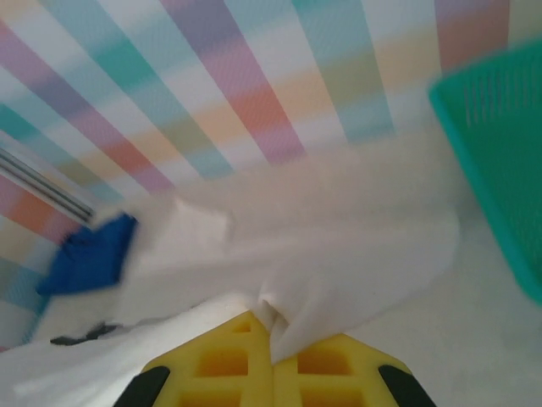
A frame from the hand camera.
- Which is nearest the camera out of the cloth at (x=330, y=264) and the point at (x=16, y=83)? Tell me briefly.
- The cloth at (x=330, y=264), I think.
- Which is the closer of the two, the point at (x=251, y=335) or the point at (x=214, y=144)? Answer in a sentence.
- The point at (x=251, y=335) is nearer.
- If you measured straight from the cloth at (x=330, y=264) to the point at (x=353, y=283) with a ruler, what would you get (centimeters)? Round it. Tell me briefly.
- 5 cm or so.
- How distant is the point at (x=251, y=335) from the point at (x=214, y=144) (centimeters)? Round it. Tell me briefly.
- About 66 cm.
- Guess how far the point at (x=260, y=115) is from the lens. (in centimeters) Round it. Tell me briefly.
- Maybe 63 cm.
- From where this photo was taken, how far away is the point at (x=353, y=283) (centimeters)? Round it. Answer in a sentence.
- It's roughly 48 cm from the lens.
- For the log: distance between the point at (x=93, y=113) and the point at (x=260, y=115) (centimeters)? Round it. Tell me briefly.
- 34 cm or so.
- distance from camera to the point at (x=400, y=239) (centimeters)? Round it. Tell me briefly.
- Around 48 cm.
